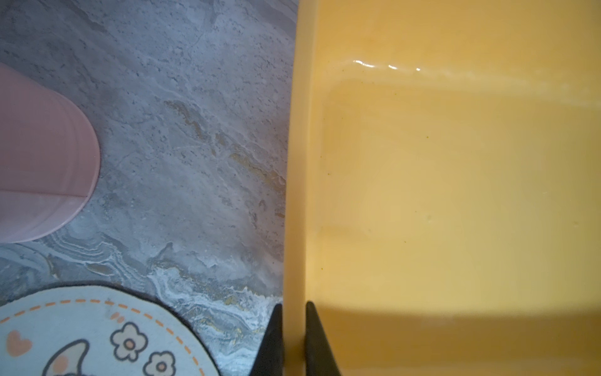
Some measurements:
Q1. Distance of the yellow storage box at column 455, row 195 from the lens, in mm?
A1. 146mm.

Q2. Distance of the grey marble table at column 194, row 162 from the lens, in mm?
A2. 142mm.

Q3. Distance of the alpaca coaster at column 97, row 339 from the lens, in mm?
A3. 126mm.

